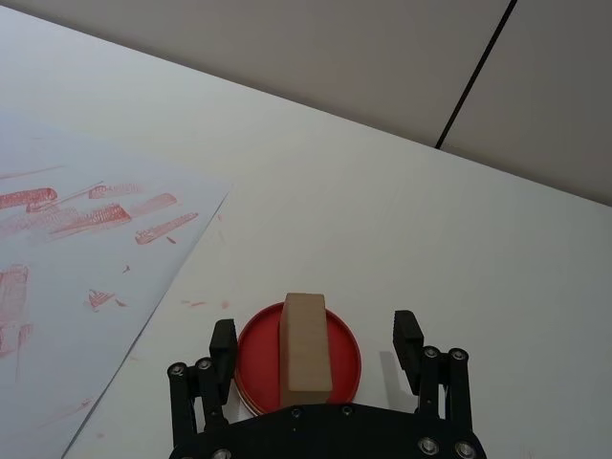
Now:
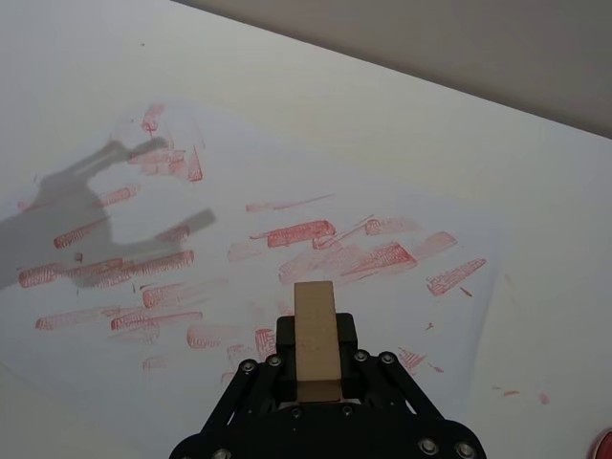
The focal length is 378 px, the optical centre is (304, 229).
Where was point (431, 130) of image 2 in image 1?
[177, 113]
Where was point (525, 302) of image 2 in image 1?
[223, 245]
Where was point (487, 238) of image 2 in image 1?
[203, 197]
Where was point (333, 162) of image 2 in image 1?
[72, 138]
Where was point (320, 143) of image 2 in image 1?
[63, 123]
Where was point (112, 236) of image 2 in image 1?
out of view
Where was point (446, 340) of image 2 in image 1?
[140, 280]
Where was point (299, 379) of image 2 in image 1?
moved
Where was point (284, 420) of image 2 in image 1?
on the gripper
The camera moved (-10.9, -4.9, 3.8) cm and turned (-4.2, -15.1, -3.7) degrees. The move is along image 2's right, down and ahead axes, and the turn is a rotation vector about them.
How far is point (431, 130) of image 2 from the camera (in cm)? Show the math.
Match in image 1: (177, 113)
Lens distortion: small
Without the rotation = (177, 113) rotated by (4.2, 15.1, 3.7) degrees = (288, 84)
Disparity in x = 288 - 431 = -143 px
Pixels from centre = 288 - 304 = -16 px
Depth = (focal length * move right - pixels from centre * move ahead) / disparity = (378 * (-10.9) - (-16) * 3.8) / (-143) = (-4120.2 - (-60.8)) / (-143) = -4059.4 / (-143) = 28.4 cm
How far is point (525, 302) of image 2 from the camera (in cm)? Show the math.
Match in image 1: (223, 245)
Lens distortion: small
Without the rotation = (223, 245) rotated by (4.2, 15.1, 3.7) degrees = (324, 215)
Disparity in x = 324 - 525 = -201 px
Pixels from centre = 324 - 304 = 20 px
Depth = (focal length * move right - pixels from centre * move ahead) / disparity = (378 * (-10.9) - 20 * 3.8) / (-201) = (-4120.2 - 76) / (-201) = -4196.2 / (-201) = 20.9 cm
